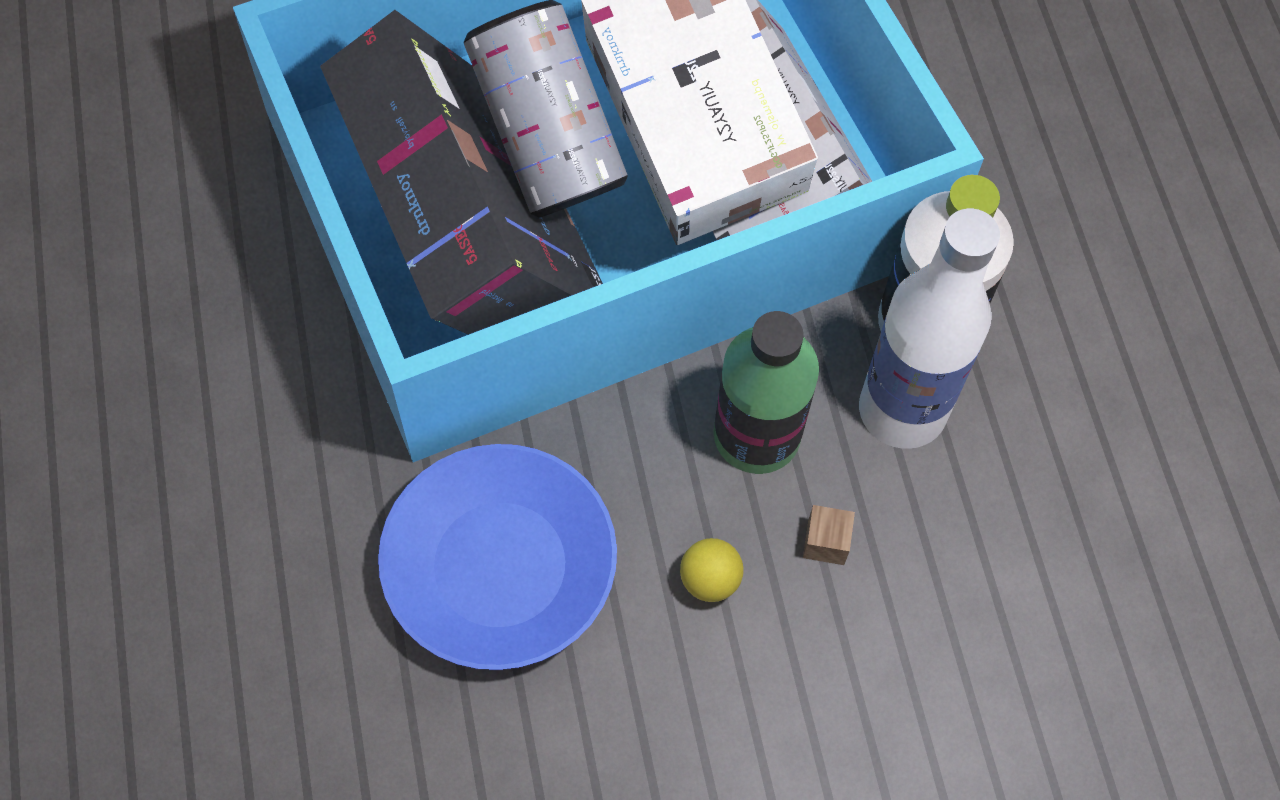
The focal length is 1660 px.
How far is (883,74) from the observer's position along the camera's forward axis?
1.124 m

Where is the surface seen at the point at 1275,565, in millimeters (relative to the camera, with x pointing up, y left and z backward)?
(-107, -410, -1073)

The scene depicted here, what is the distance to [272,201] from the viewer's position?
1.173m

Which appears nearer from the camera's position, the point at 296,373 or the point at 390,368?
the point at 390,368

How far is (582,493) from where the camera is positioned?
3.486ft

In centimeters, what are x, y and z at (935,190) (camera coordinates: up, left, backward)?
(13.5, -19.0, -106.7)

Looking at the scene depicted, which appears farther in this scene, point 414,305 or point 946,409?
point 414,305

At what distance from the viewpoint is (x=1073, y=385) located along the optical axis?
3.688 feet

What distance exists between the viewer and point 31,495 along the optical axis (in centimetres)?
107.7

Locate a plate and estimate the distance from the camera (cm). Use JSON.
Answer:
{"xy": [497, 556], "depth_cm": 106.1}

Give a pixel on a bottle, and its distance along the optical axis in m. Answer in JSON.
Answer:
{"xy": [931, 336], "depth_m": 0.968}

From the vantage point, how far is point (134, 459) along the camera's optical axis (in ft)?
3.573

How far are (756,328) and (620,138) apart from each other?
0.279 meters

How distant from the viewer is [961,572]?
106.7cm

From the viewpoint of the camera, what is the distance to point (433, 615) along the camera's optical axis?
1037mm

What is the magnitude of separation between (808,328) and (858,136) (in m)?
0.160

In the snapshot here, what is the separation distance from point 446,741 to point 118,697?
20.5 cm

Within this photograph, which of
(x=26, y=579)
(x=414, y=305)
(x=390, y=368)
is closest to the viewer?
(x=390, y=368)
